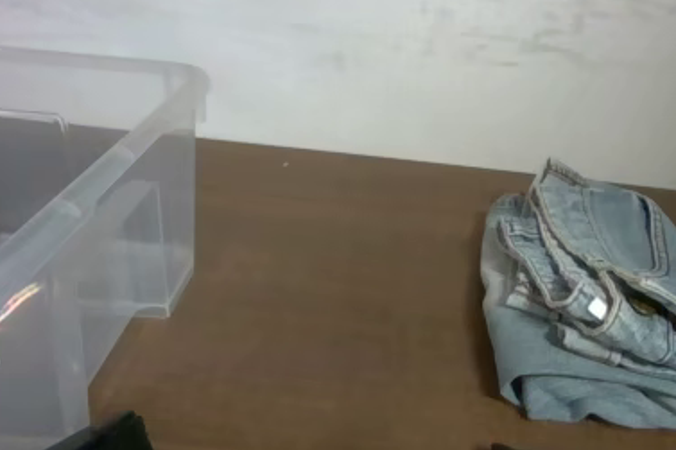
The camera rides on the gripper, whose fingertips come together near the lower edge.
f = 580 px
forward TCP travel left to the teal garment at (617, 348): 22.0 cm
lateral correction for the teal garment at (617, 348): Right
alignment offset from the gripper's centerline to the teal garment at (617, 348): Right: 11.4 cm, down: 14.1 cm
